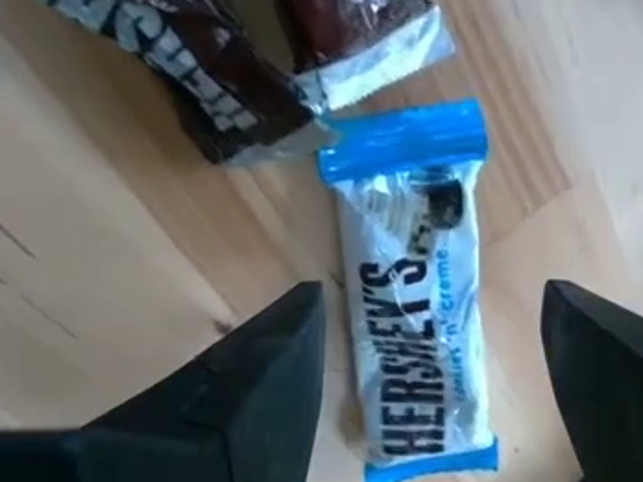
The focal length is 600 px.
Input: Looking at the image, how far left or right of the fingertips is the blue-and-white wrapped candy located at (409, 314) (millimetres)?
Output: Left: 6 mm
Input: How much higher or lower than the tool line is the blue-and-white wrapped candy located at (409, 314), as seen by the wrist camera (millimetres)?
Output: Down: 9 mm
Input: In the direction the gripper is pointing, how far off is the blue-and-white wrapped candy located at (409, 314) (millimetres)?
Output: About 11 mm
